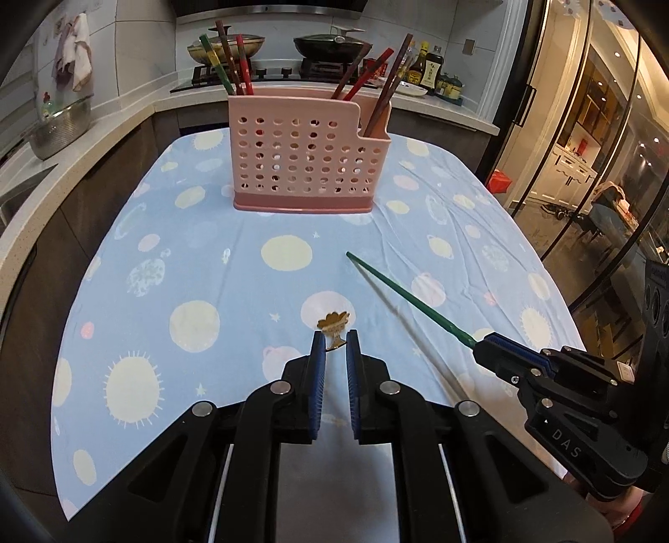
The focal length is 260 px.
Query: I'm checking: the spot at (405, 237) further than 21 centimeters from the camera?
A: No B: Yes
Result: B
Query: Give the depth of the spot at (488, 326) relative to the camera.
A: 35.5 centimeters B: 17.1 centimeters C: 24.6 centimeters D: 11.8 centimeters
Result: C
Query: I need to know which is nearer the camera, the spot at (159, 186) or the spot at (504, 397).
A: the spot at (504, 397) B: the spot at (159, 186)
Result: A
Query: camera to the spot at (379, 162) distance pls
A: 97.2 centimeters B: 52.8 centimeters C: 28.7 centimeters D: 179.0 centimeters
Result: C
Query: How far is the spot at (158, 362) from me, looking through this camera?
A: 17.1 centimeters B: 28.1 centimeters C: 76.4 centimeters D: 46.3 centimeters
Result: A
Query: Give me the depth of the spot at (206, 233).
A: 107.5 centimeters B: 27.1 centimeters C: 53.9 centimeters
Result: B
